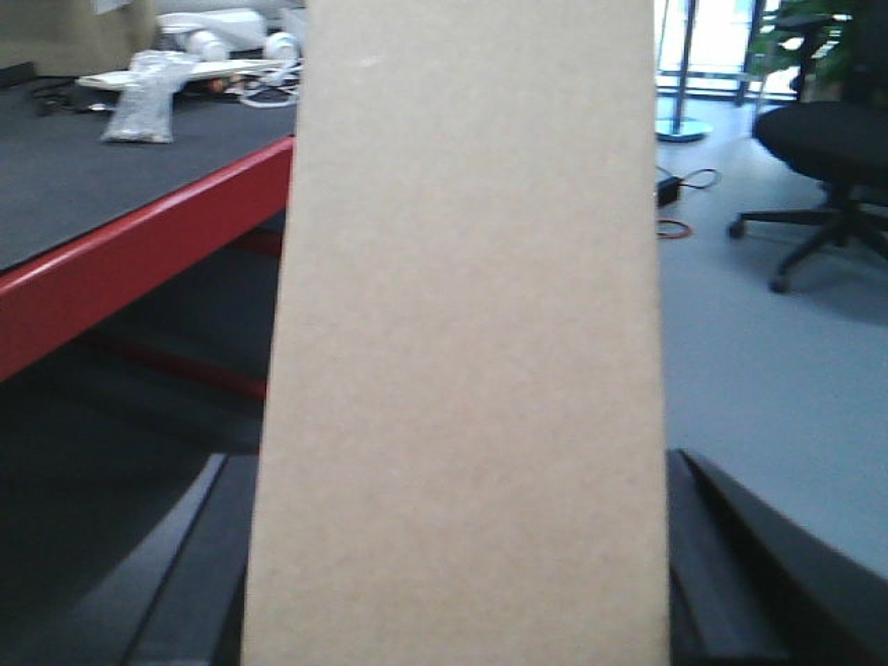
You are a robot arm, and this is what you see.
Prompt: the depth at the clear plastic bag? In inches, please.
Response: 46.3 in, roughly.

